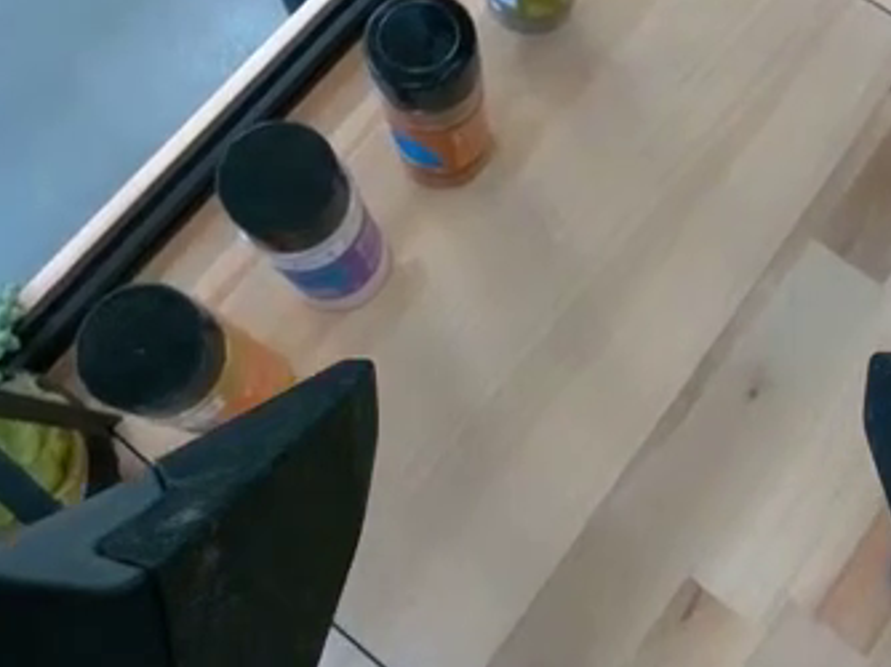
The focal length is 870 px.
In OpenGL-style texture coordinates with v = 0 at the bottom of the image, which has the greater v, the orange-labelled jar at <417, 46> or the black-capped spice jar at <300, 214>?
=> The orange-labelled jar
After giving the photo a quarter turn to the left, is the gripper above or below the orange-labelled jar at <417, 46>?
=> Above
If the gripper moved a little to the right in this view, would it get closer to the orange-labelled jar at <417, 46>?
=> No
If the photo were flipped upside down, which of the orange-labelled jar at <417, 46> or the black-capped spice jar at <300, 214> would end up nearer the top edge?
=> The black-capped spice jar
